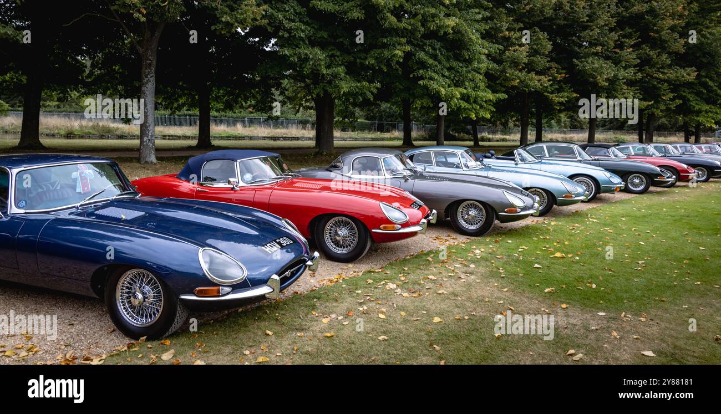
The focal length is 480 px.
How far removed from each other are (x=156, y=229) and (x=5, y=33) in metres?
14.9

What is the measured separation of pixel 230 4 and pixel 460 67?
9.95 metres

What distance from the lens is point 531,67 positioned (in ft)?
87.3

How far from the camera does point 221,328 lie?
15.4 ft

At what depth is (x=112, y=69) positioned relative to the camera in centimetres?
2502

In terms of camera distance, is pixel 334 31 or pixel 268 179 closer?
pixel 268 179

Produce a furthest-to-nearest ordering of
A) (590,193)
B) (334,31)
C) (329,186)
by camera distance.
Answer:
(334,31) > (590,193) > (329,186)

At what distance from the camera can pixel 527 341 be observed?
4.54m

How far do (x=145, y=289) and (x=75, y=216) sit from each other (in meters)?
1.24

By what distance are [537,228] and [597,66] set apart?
2153 centimetres

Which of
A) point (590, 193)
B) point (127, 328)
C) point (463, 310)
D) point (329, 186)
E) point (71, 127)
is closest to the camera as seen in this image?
point (127, 328)

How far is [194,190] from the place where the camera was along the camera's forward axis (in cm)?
757

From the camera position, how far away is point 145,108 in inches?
634

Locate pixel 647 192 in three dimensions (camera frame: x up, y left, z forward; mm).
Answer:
(502, -9626, 16250)

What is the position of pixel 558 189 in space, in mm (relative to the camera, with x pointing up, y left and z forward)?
(399, -4591, 11250)

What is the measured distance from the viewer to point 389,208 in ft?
22.7

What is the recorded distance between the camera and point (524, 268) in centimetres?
698

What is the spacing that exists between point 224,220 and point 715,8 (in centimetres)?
4395

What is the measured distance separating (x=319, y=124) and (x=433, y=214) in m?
16.8

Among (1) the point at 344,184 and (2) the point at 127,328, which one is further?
(1) the point at 344,184

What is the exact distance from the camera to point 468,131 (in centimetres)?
5909

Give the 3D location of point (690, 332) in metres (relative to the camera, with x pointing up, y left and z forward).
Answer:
(-1.26, -3.30, 4.86)

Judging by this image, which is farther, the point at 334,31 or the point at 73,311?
the point at 334,31
